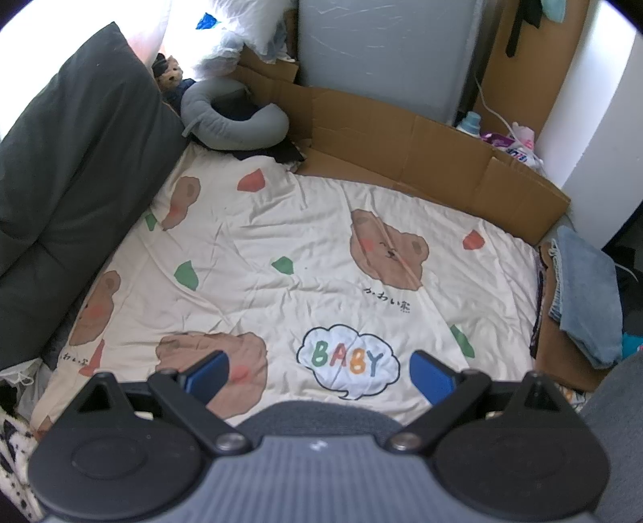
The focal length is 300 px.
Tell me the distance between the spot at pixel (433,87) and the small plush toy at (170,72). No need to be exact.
691 millimetres

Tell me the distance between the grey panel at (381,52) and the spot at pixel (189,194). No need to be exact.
602 millimetres

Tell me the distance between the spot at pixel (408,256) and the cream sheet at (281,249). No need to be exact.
283 millimetres

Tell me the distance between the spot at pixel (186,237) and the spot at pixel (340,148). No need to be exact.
512 millimetres

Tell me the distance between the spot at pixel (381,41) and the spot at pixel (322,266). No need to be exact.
578 millimetres

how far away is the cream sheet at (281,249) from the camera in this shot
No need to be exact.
651 millimetres

